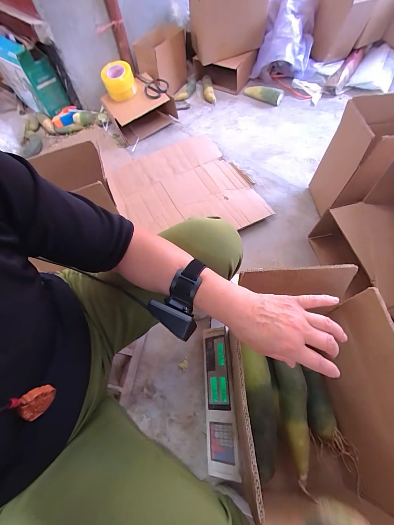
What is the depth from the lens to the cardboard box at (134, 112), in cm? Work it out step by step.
Opposite edges: (115, 128), (171, 97)
True span across the line of sight ≈ 32.0 cm
Span in pixels = √((171 - 115)² + (128 - 97)²) = 64 px
Focal length ≈ 240 px
Depth = focal length · true span / span in pixels = 240 · 32.0 / 64 = 120.0 cm
